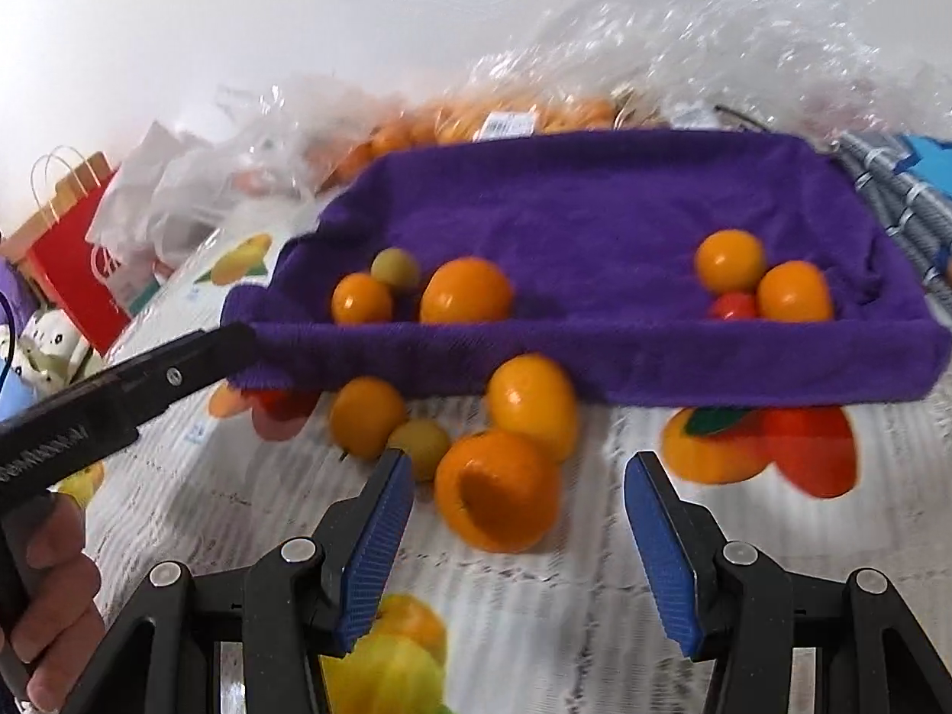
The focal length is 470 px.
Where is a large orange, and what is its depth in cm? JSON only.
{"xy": [499, 494], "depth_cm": 13.5}
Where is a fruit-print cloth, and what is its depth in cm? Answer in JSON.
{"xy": [587, 662], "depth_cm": 11.9}
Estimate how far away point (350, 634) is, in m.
0.065
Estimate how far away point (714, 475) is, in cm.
15.9
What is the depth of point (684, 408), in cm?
18.1
